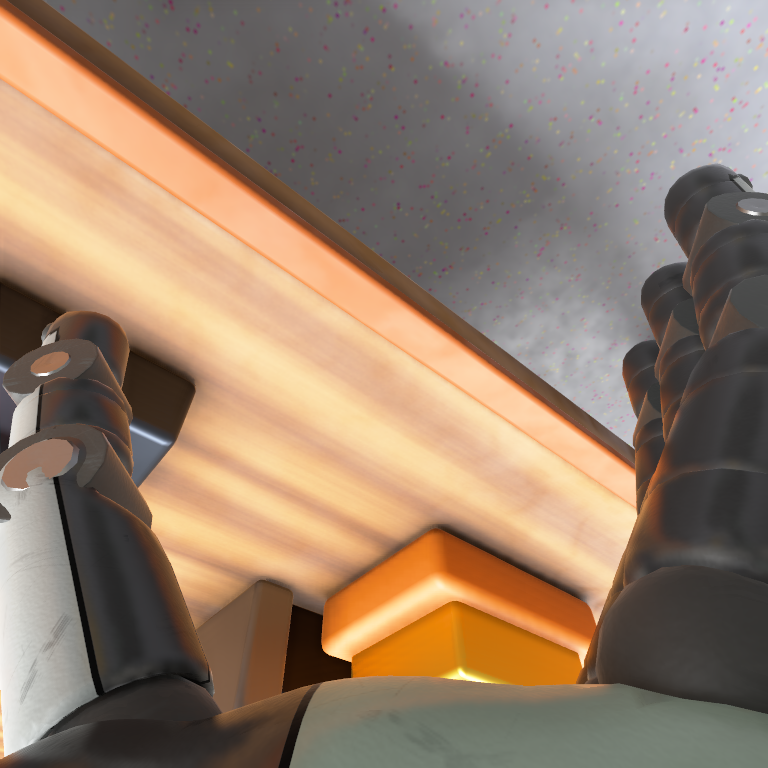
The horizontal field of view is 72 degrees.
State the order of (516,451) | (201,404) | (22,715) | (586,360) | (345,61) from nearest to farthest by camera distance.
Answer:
(22,715), (201,404), (516,451), (345,61), (586,360)

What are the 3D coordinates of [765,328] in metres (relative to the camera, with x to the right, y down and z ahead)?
(0.048, -0.007, 0.066)

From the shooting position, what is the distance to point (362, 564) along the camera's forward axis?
0.349 meters

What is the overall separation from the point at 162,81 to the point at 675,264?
1033 millimetres

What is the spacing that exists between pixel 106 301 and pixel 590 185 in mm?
1037

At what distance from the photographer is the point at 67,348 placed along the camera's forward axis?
0.384ft

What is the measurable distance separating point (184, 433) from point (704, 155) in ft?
3.698

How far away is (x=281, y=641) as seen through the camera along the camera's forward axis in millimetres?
336

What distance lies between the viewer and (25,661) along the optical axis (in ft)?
0.207

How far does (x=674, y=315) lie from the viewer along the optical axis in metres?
0.109

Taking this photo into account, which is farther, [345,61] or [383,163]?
[383,163]

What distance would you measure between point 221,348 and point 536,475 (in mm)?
182

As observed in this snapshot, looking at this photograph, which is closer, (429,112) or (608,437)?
(608,437)

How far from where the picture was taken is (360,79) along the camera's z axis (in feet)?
2.991

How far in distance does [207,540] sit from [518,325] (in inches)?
41.05

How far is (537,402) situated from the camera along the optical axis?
0.826ft

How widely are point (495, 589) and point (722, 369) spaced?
0.283 meters

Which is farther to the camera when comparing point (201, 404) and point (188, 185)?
point (201, 404)

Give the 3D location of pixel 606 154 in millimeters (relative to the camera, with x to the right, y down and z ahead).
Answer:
(425, -439, 999)

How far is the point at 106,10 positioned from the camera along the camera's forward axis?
84.3cm

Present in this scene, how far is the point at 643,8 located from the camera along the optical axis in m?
0.853

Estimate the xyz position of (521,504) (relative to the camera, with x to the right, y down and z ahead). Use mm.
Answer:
(82, 71, 310)

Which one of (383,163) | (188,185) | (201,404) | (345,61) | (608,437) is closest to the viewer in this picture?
(188,185)
